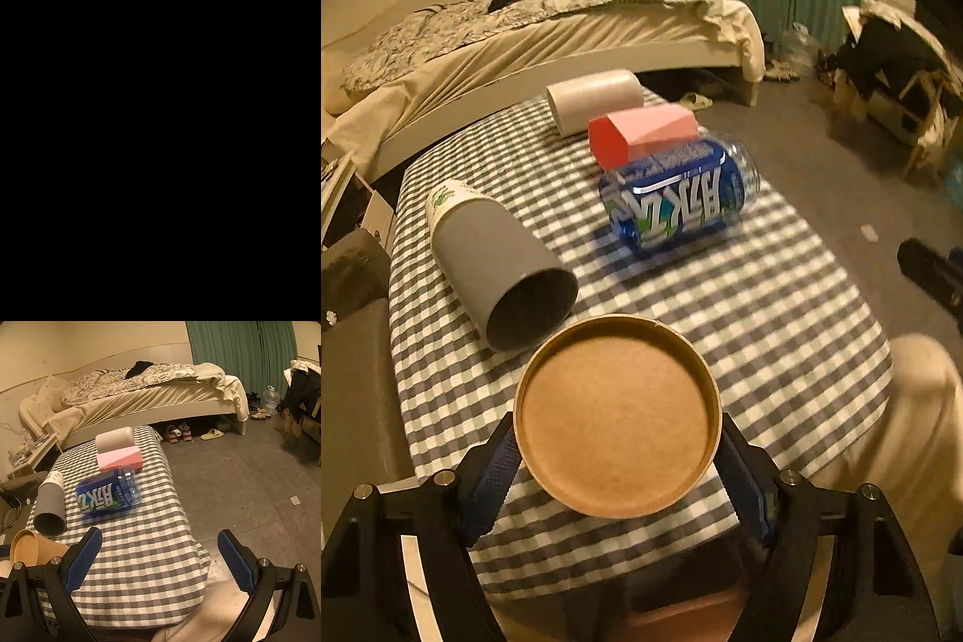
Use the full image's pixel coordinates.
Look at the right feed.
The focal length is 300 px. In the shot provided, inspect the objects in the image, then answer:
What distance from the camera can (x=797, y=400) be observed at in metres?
0.184

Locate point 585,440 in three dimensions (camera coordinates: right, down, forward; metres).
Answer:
(-0.019, 0.041, 0.098)

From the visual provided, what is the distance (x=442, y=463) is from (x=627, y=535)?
0.471ft

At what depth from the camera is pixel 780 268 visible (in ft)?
0.741

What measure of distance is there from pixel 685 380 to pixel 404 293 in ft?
0.928

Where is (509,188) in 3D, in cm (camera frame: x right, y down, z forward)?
(-13.6, -14.2, 27.8)

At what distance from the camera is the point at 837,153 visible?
1086 mm

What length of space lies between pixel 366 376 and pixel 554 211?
1.751 ft

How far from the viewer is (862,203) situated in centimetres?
94.5

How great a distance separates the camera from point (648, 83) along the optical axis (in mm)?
1184

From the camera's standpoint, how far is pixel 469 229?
0.171m

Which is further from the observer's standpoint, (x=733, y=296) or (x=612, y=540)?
(x=733, y=296)

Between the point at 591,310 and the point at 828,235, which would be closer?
the point at 591,310

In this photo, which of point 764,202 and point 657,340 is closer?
point 657,340

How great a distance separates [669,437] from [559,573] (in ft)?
0.475

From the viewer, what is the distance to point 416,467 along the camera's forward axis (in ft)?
0.551

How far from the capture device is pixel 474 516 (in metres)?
0.059
